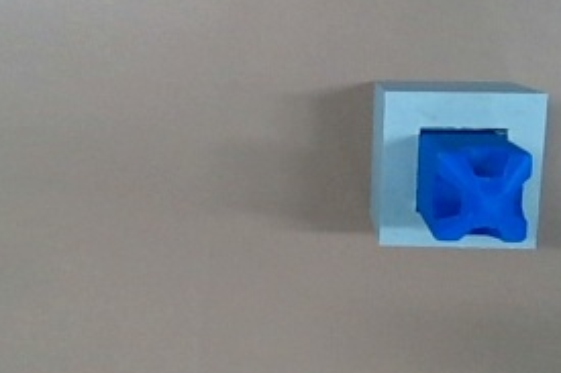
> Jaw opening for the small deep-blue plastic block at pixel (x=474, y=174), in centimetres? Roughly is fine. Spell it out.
Six centimetres.
